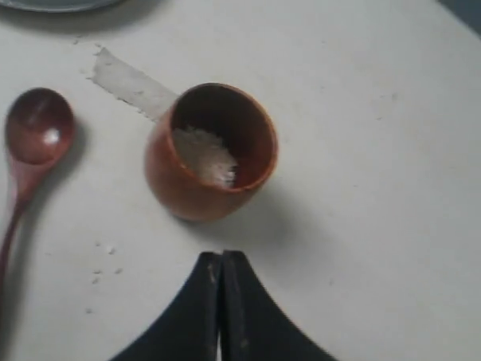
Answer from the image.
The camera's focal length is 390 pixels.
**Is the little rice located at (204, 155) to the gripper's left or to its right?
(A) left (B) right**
A

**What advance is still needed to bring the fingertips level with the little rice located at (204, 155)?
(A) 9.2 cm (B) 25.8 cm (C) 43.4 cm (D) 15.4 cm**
D

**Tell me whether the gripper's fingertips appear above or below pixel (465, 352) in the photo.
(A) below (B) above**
B

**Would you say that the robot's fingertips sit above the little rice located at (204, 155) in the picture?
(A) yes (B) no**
B

